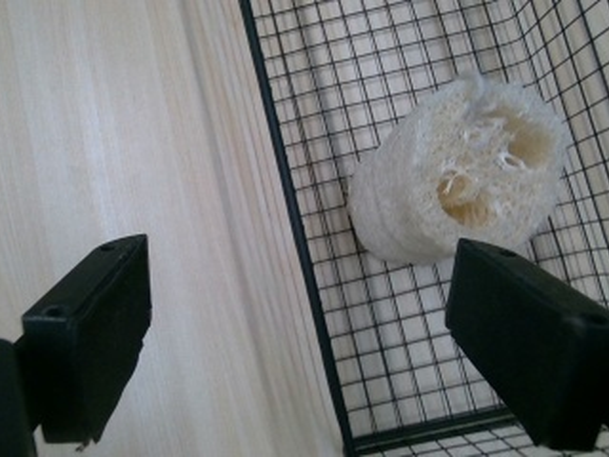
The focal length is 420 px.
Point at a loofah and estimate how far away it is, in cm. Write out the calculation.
Location: (455, 179)
Edge pixels: (404, 121), (520, 242)
Apparent span = √((520 − 404)² + (242 − 121)²) = 168 px
Real span ≈ 5.9 cm
Depth = focal length × real span / apparent span = 420 × 5.9 / 168 = 14.8 cm
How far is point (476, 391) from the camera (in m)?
0.212
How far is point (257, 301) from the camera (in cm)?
22.2
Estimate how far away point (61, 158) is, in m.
0.235
